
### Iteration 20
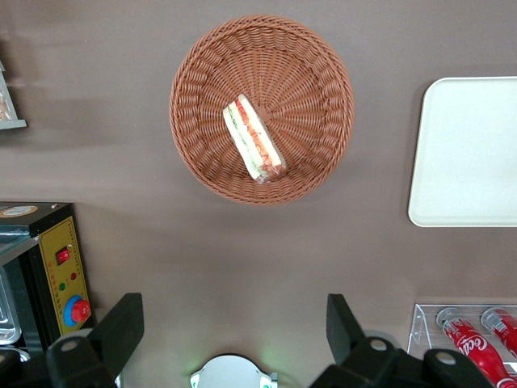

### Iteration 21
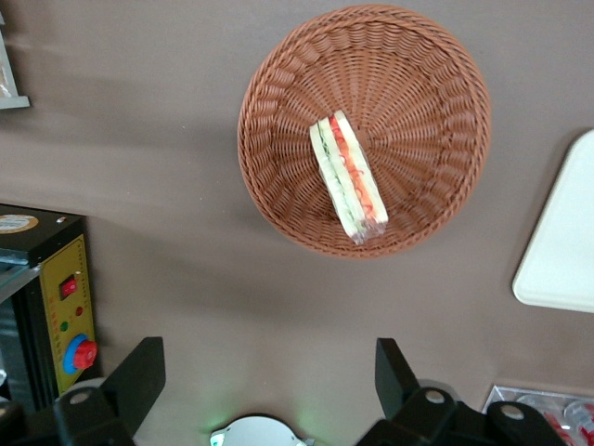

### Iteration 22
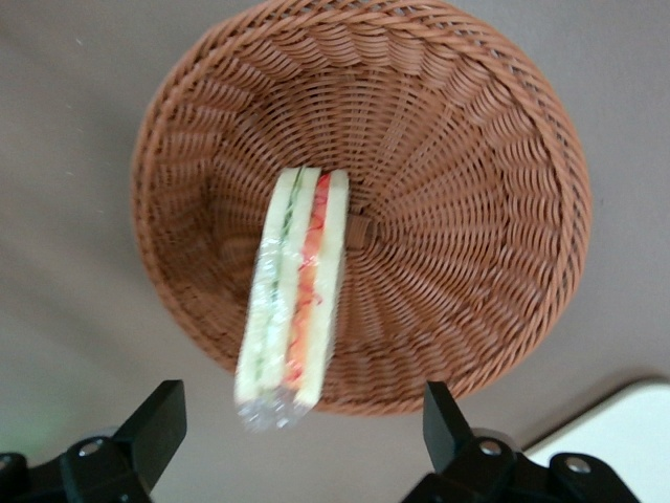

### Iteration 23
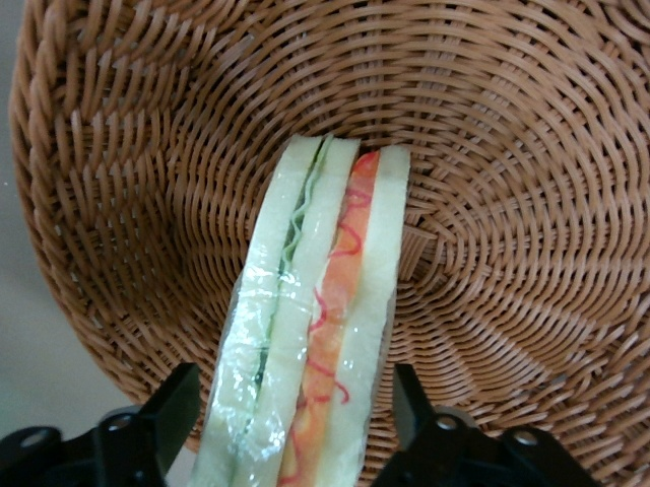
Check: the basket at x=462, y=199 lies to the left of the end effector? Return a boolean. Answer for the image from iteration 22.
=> false
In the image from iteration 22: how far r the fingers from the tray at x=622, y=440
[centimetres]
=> 36.1 centimetres from the fingertips.
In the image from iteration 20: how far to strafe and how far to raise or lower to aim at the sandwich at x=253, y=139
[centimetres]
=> 0.3 centimetres to the right and 8.8 centimetres up.
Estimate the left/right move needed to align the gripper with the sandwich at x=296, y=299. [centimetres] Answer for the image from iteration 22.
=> Should be 1.2 centimetres to the left.
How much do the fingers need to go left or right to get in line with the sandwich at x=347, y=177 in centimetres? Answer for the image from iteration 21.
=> About 6.7 centimetres to the right.
